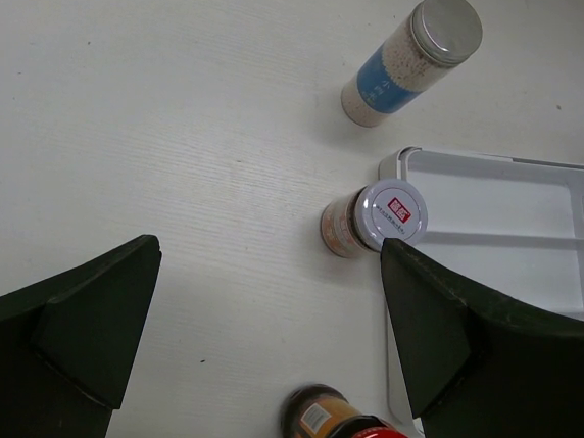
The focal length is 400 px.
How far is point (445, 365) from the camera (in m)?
0.089
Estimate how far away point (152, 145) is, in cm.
37.9
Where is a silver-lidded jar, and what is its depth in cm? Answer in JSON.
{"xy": [440, 34], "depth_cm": 30.6}
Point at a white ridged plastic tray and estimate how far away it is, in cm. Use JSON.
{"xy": [518, 225], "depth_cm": 46.7}
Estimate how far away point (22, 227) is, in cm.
33.6
